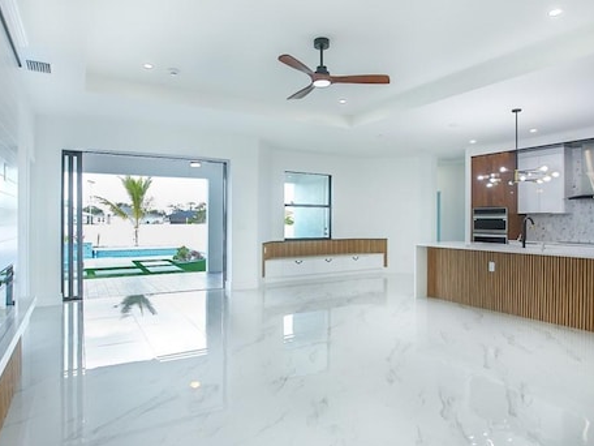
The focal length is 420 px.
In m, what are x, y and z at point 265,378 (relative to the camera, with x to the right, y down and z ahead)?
(-0.24, 1.20, 3.24)

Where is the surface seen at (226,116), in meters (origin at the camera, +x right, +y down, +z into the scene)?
(-0.99, -1.48, 6.00)

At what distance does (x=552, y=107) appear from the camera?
5.28m

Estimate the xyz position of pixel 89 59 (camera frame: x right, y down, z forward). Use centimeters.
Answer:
(-215, -169, 450)

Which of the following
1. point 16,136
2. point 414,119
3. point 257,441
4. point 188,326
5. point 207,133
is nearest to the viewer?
point 257,441

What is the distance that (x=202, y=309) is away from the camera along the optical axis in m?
5.78

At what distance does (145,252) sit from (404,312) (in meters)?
9.28

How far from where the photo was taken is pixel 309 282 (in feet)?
27.2

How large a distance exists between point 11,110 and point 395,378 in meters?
3.88

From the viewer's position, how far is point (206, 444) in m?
2.30

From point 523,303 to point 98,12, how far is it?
17.9 feet

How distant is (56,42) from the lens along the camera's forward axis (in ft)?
11.8

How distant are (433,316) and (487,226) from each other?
3.30m

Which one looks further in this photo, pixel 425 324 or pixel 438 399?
pixel 425 324

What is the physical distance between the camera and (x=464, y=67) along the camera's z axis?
4.63 metres

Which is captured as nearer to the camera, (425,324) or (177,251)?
(425,324)

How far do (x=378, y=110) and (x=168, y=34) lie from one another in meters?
3.25

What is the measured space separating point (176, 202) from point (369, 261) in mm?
5599

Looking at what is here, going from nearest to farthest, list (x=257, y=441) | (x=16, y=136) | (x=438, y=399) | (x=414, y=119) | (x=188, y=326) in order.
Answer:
1. (x=257, y=441)
2. (x=438, y=399)
3. (x=16, y=136)
4. (x=188, y=326)
5. (x=414, y=119)

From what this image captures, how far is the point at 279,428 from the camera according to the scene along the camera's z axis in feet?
8.05

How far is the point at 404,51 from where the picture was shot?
4.24m

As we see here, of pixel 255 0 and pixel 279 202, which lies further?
pixel 279 202

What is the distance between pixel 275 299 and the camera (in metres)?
6.55
